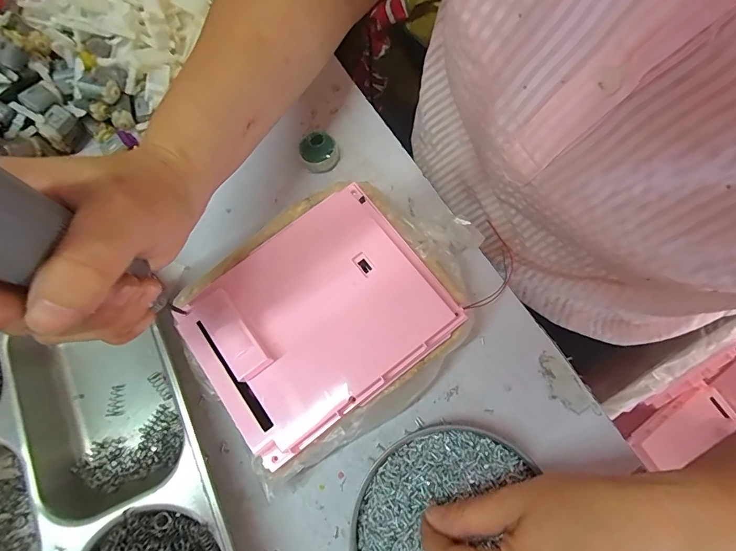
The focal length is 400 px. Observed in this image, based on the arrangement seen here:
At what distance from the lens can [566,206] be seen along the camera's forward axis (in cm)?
24.9

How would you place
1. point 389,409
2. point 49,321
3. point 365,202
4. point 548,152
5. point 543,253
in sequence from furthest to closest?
point 543,253
point 365,202
point 389,409
point 548,152
point 49,321

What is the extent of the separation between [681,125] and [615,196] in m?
0.05

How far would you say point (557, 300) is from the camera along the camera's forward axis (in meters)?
0.38

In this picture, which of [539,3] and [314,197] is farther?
[314,197]

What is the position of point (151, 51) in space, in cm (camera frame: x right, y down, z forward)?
(-19.2, -19.9, 35.4)

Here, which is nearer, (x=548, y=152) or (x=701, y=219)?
(x=701, y=219)

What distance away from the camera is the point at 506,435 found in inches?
11.38

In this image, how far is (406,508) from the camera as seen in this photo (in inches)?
10.72

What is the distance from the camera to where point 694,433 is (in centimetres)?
56.4

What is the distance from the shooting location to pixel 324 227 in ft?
0.91

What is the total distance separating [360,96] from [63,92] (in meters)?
0.26

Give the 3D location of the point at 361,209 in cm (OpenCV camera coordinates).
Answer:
(-0.5, -4.8, 28.9)

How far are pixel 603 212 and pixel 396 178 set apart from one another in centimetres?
16.7

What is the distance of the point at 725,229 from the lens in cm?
19.6

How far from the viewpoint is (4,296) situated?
0.14 m

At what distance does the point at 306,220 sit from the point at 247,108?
0.263 feet

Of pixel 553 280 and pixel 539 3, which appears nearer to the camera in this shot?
pixel 539 3

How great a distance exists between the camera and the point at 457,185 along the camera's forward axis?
0.38 m

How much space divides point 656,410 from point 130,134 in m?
0.74

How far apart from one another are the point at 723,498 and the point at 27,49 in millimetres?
540

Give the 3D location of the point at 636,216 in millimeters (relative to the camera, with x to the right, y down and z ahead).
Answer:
(149, -33, 222)

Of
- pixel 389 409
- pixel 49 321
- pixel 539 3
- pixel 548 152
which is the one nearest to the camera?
pixel 49 321
